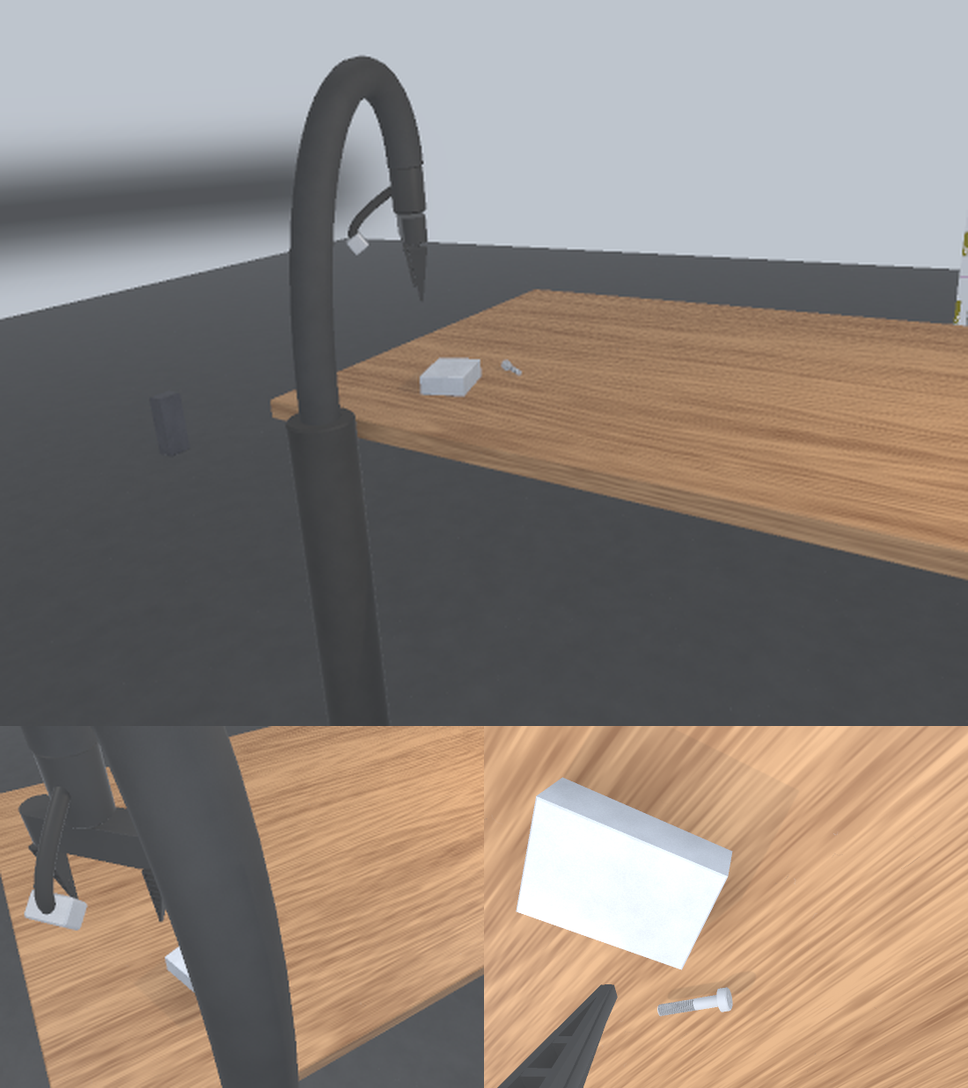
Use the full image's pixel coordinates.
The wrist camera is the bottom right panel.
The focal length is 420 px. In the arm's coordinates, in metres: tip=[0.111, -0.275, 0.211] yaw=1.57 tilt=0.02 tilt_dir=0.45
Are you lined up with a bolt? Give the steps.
Bolt: at (699, 1003)
Going straight down, the gripper lands at: (792, 812)
Gap right in the image ≈ -0.058 m
Gap up in the image ≈ -0.125 m
Image right, in the arm's axes = (cos(yaw), sin(yaw)) = (cos(1.57), sin(1.57)) = (0.001, 1.000)
Image up, in the arm's axes = (-sin(yaw), cos(yaw)) = (-1.000, 0.001)
Move = gap right × image right + gap up × image up = -0.058 × (0.001, 1.000) + (-0.125) × (-1.000, 0.001) = (0.125, -0.058) m
Goal = tip + move = (0.111, -0.275) + (0.125, -0.058) = (0.236, -0.333) m
Distance to move = √(0.125² + (-0.058)²) = 0.138 m
Lined up (within 0.02 m)? 0.138 ≥ 0.02, so no
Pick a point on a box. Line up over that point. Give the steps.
Box: at (619, 874)
Going straight down, the gripper lands at: (792, 812)
Gap right in the image ≈ -0.082 m
Gap up in the image ≈ -0.019 m
Image right, in the arm's axes = (cos(yaw), sin(yaw)) = (cos(1.57), sin(1.57)) = (0.001, 1.000)
Image up, in the arm's axes = (-sin(yaw), cos(yaw)) = (-1.000, 0.001)
Move = gap right × image right + gap up × image up = -0.082 × (0.001, 1.000) + (-0.019) × (-1.000, 0.001) = (0.019, -0.082) m
Goal = tip + move = (0.111, -0.275) + (0.019, -0.082) = (0.130, -0.357) m
Distance to move = √(0.019² + (-0.082)²) = 0.084 m
Lined up to begin with (within 0.02 m)? 0.084 ≥ 0.02, so no
